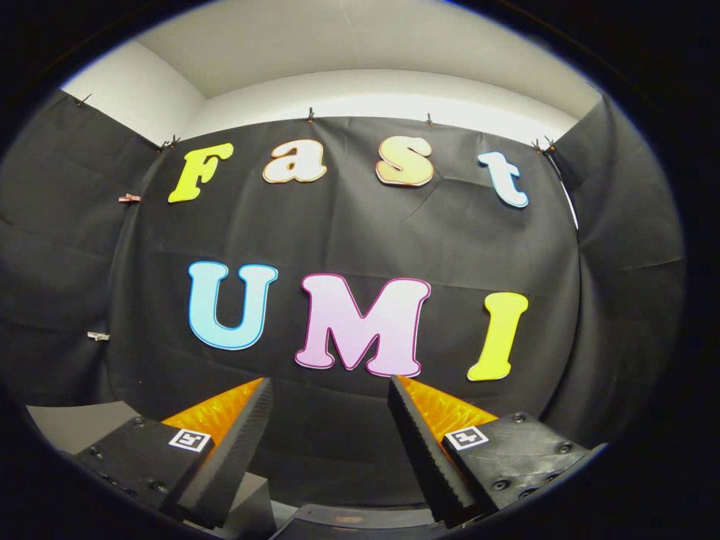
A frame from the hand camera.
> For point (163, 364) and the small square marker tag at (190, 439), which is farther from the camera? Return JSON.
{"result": "point (163, 364)"}
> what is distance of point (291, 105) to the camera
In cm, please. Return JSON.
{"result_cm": 92}
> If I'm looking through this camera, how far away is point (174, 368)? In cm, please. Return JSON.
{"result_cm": 62}
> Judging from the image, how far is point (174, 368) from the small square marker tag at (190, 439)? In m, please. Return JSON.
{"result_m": 0.89}
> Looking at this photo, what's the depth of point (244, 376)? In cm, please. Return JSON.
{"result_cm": 63}
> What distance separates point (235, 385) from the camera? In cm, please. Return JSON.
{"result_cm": 62}
